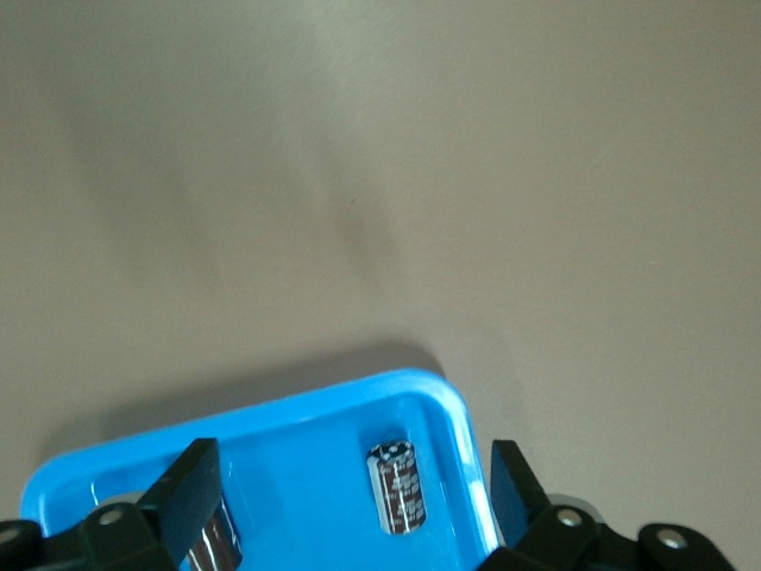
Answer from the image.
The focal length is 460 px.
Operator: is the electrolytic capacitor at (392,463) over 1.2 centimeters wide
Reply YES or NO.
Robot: YES
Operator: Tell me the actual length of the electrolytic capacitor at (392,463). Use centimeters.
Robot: 5.1 centimeters
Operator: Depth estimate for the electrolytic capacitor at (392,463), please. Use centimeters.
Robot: 26.7 centimeters
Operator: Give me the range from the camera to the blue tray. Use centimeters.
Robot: 29.5 centimeters
